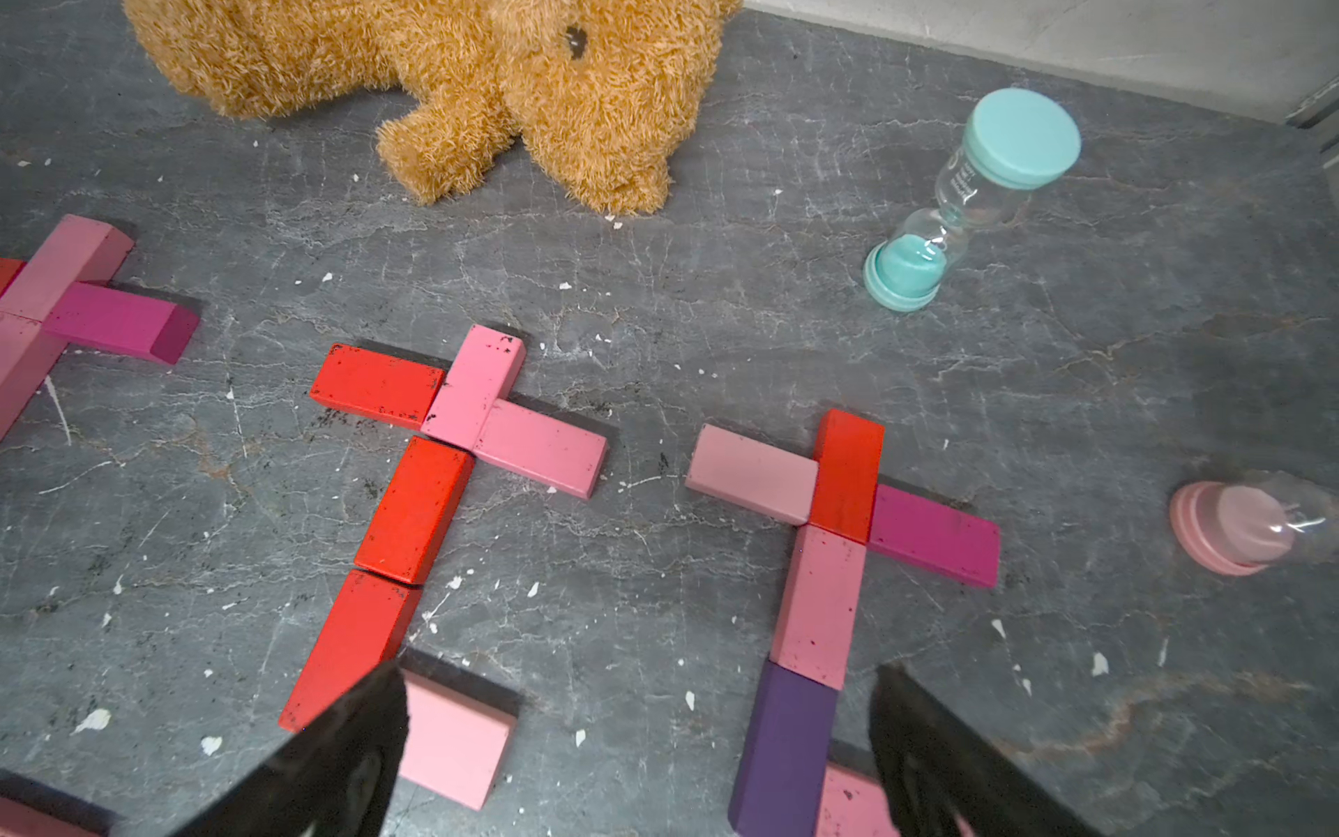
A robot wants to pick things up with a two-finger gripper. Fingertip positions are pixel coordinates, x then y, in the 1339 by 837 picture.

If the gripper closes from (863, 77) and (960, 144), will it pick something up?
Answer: No

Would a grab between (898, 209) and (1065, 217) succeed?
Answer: Yes

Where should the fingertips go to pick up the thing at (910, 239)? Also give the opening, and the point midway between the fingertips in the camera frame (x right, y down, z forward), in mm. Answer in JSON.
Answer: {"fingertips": [[918, 149], [1037, 233]], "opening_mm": 65, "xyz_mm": [156, -101, 221]}

